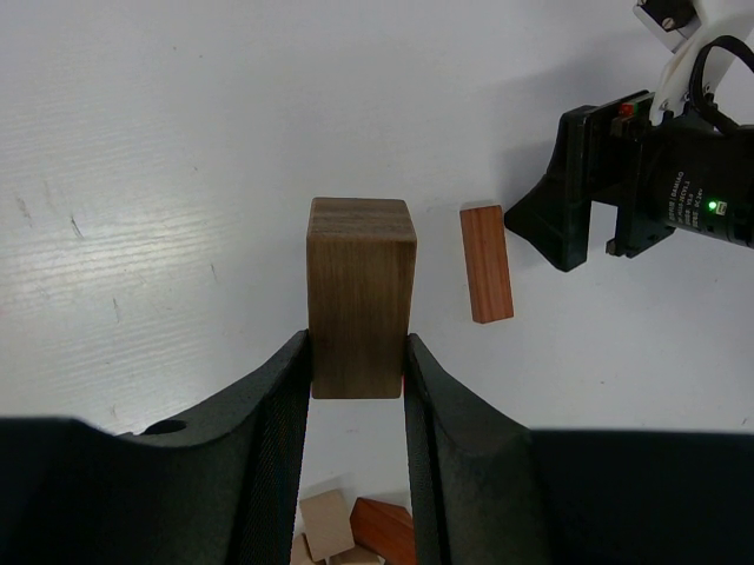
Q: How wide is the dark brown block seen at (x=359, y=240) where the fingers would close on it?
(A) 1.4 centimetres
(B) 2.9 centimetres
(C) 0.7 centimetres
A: (B) 2.9 centimetres
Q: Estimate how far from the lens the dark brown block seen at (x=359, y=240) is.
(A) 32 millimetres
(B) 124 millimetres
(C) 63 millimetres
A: (B) 124 millimetres
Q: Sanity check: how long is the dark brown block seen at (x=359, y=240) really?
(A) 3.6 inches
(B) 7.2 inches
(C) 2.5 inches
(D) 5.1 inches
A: (C) 2.5 inches
